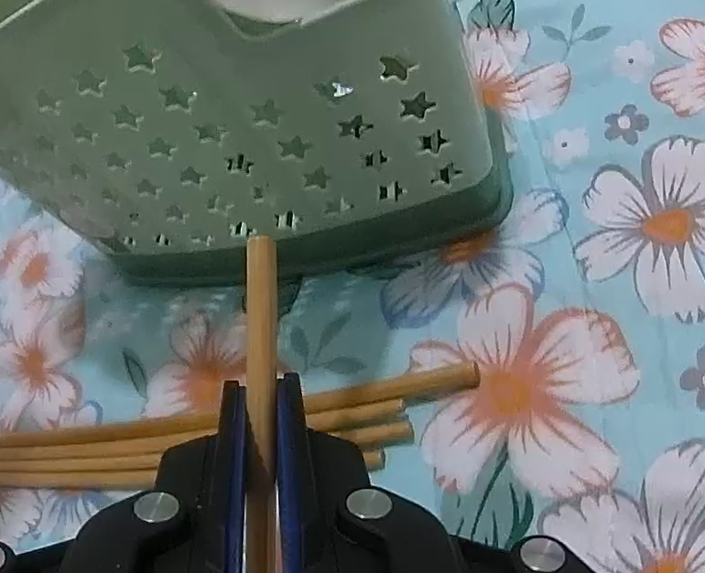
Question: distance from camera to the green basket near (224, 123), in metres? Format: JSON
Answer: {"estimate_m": 0.148}

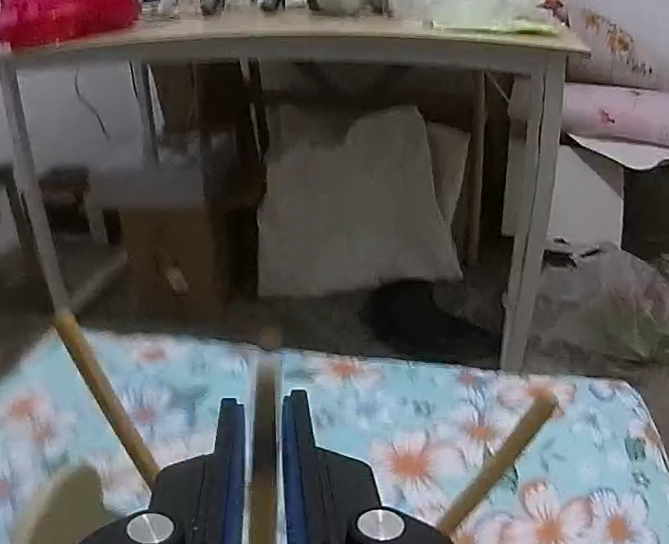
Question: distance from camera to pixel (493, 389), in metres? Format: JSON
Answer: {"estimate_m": 0.446}

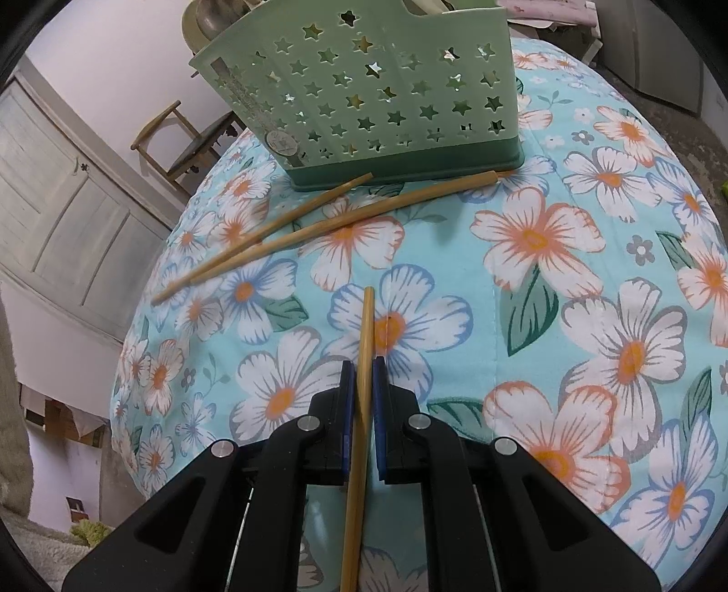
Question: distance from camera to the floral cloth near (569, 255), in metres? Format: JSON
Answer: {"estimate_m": 0.101}

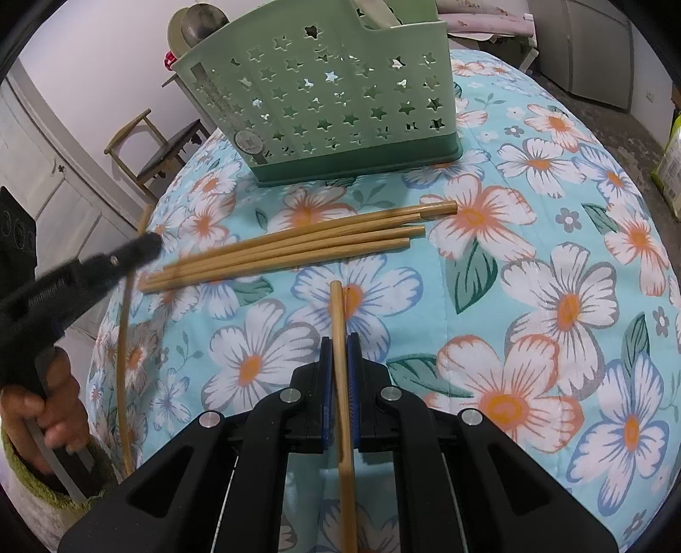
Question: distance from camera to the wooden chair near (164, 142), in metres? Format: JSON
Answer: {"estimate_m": 1.204}

